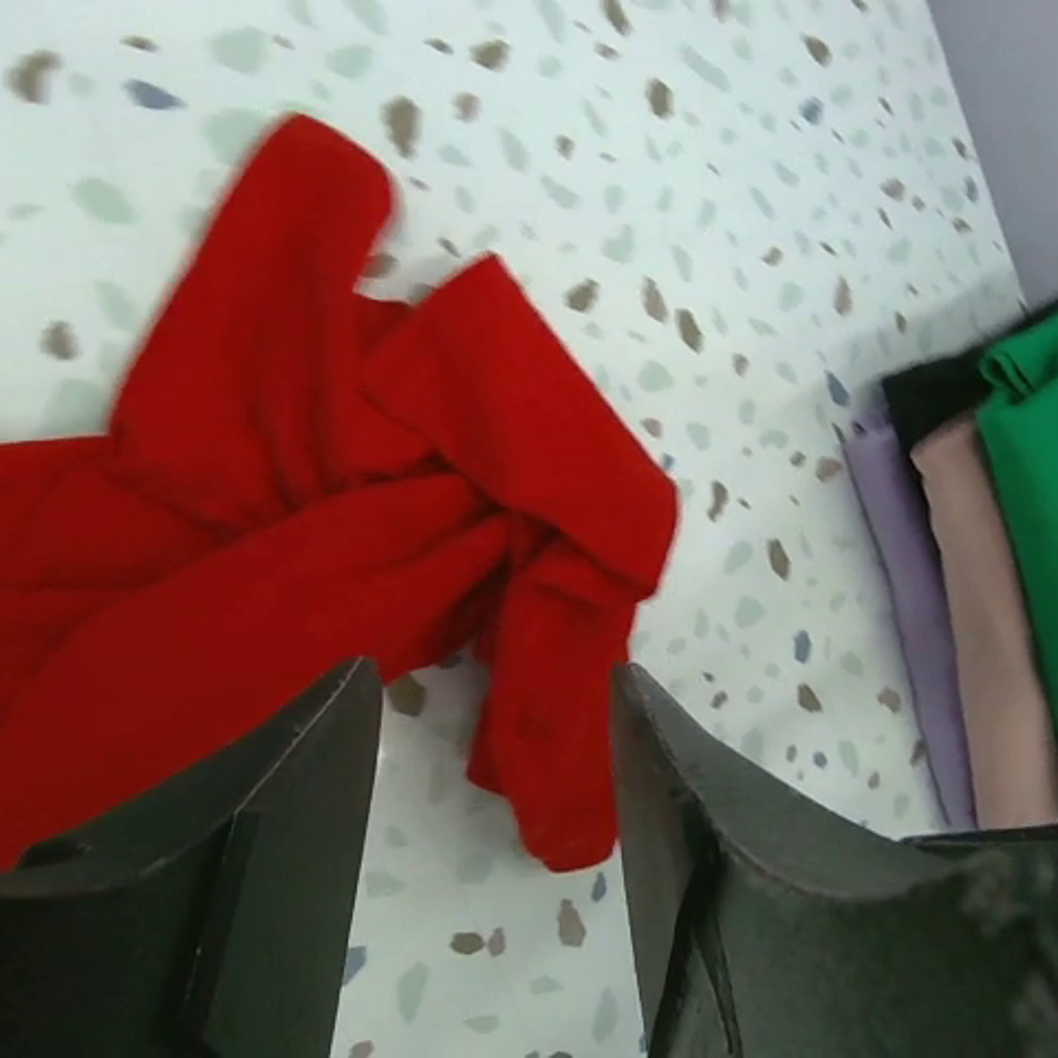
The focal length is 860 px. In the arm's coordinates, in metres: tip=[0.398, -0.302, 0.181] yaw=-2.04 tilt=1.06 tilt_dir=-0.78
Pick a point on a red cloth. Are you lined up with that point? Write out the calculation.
Red cloth: pixel (331, 474)
Going straight down, the gripper lands at: (270, 664)
Offset right in the image ≈ 0.010 m
Offset up in the image ≈ 0.061 m
Image right, in the arm's axes = (cos(yaw), sin(yaw)) = (cos(-2.04), sin(-2.04)) = (-0.452, -0.892)
Image up, in the arm's axes = (-sin(yaw), cos(yaw)) = (0.892, -0.452)
Move = offset right · image right + offset up · image up = 0.010 · (-0.452, -0.892) + 0.061 · (0.892, -0.452) = (0.050, -0.036) m
Target = tip + move = (0.398, -0.302) + (0.050, -0.036) = (0.448, -0.338) m
Distance to move = √(0.050² + (-0.036)²) = 0.062 m
Lined up (within 0.02 m)? 0.062 ≥ 0.02, so no
